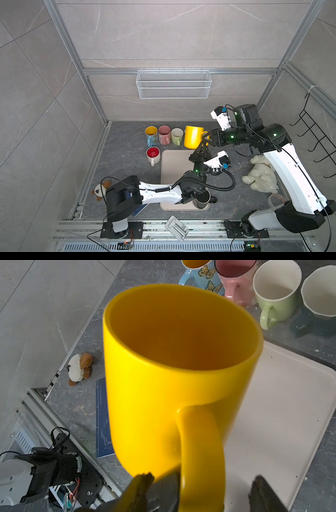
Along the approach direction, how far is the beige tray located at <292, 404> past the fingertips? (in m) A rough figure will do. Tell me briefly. Roughly 0.28 meters.
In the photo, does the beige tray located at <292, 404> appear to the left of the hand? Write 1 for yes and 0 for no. 0
